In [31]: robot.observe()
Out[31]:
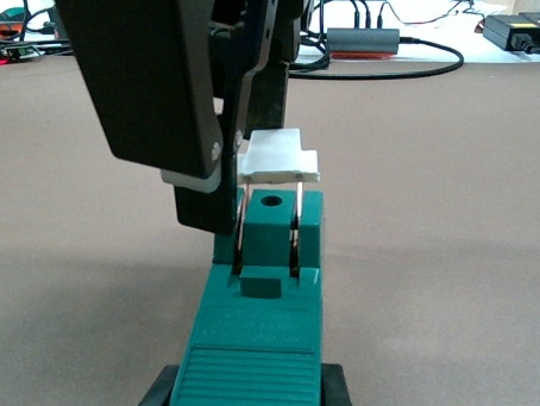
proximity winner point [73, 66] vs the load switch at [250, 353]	load switch at [250, 353]
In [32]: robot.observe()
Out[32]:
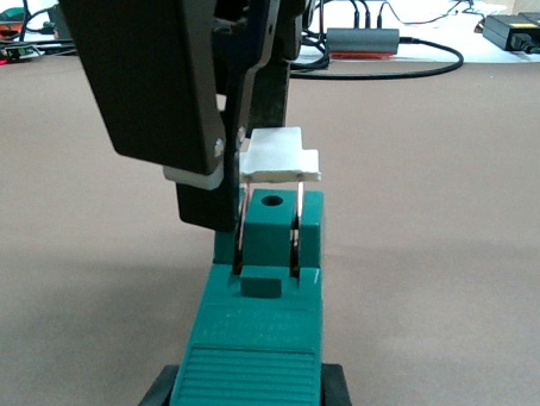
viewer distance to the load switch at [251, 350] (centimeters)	14.2
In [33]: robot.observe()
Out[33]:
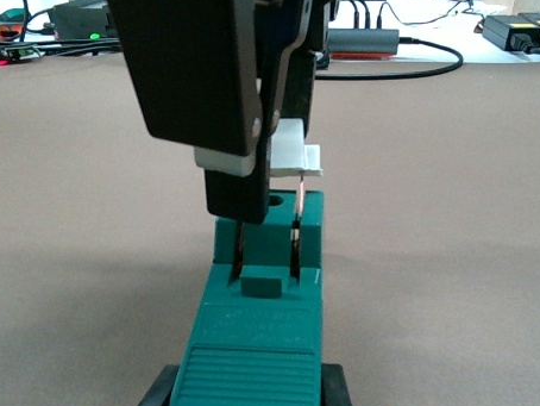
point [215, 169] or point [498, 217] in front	point [215, 169]
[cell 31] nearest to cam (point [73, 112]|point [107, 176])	point [107, 176]
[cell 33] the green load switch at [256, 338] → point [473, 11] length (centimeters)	93.1
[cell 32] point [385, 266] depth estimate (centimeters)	22.7
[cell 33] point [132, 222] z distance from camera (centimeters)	27.3
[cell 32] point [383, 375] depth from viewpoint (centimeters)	16.9
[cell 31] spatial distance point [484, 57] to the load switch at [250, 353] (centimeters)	57.7
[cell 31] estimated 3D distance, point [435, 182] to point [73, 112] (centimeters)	33.1
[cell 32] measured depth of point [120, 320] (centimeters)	20.1
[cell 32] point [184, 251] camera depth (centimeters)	24.4
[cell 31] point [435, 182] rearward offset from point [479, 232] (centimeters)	5.1
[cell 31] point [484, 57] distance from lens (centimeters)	58.9
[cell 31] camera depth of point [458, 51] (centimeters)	62.0
